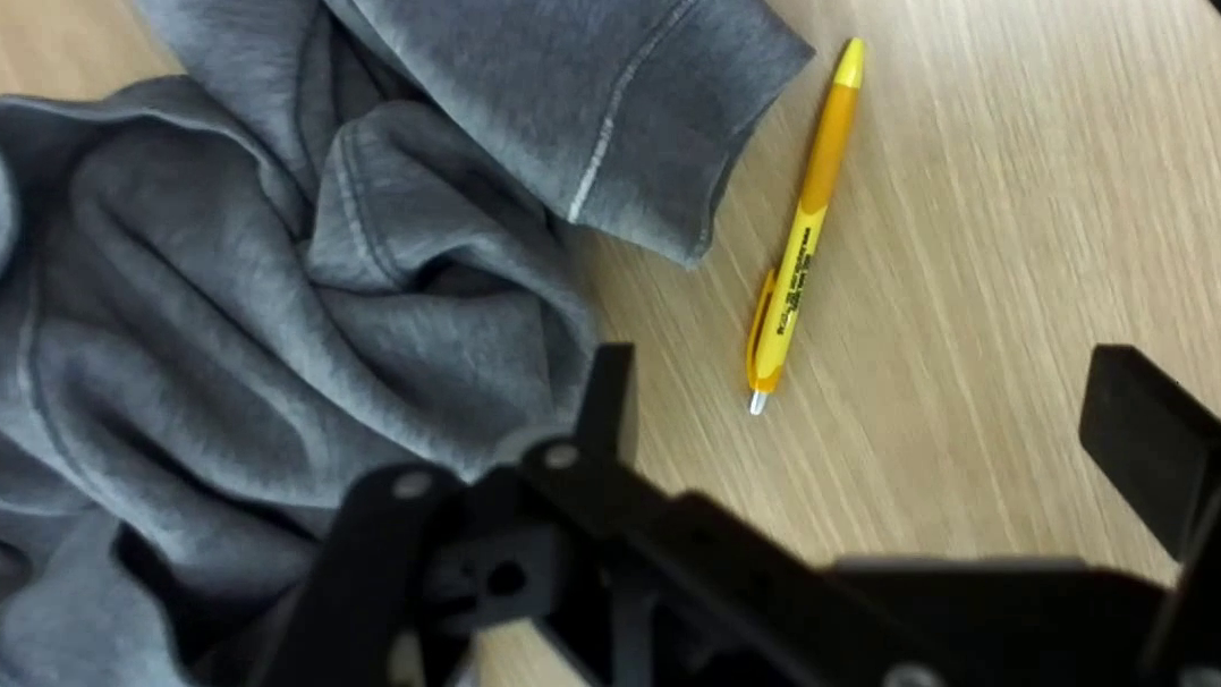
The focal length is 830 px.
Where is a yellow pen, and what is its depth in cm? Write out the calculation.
Pixel: (772, 328)
Edges: (749, 408), (854, 38)
Apparent size = √((854 − 749)² + (408 − 38)²) = 385 px
Actual size ≈ 13.7 cm
Distance from the camera = focal length × actual size ÷ apparent size = 830 × 13.7 ÷ 385 = 29.5 cm
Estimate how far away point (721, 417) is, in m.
0.319
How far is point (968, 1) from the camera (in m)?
0.279
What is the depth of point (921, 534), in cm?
32.8
